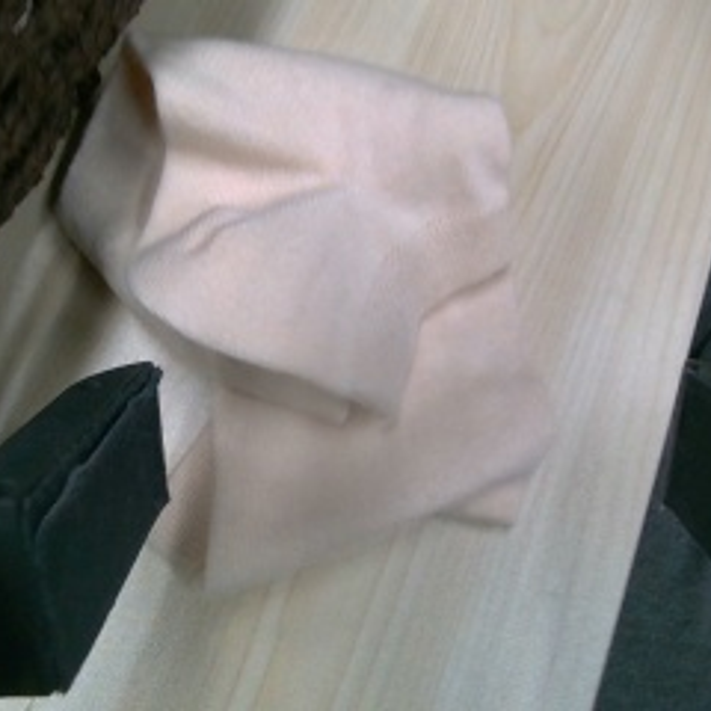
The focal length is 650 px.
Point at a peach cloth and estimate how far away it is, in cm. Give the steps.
Pixel: (285, 194)
Endpoints: (253, 49), (370, 536)
Span in the image = sqrt((370 - 253)**2 + (536 - 49)**2) = 501 px
Actual span ~ 11.5 cm
Depth = focal length * actual span / span in the image = 650 * 11.5 / 501 = 14.9 cm
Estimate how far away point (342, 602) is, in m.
0.15
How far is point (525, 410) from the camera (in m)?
0.17
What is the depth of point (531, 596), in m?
0.16
